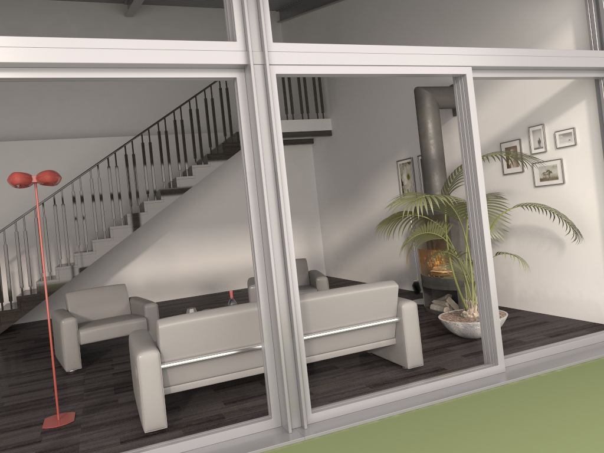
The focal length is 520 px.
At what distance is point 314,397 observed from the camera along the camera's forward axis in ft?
12.0

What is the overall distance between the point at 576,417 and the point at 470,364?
3.73 feet

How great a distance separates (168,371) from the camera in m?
3.44

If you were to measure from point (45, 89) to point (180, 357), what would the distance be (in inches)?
321

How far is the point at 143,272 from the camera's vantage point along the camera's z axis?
930 cm

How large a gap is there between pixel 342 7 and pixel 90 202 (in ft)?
17.9

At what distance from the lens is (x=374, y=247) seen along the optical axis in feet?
28.2

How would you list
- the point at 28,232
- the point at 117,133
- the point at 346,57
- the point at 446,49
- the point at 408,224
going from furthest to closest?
the point at 117,133
the point at 28,232
the point at 408,224
the point at 446,49
the point at 346,57

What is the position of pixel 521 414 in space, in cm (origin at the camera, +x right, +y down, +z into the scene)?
(128, 121, 304)

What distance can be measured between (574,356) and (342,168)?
594 centimetres

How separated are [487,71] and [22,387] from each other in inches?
189

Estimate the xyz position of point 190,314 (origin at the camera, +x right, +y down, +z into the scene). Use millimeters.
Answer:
(-737, 715, 3466)

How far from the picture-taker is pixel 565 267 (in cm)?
512

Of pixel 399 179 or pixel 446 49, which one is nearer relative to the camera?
pixel 446 49

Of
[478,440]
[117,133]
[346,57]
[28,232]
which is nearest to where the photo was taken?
[478,440]

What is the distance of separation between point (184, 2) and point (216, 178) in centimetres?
364

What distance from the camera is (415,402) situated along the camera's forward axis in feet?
10.9

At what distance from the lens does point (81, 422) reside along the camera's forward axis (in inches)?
144

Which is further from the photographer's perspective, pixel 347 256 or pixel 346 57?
pixel 347 256

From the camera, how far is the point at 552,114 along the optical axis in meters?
5.09

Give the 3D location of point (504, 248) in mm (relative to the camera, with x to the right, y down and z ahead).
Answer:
(2267, 469, 5865)

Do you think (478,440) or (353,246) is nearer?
(478,440)

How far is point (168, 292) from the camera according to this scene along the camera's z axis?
9.44m
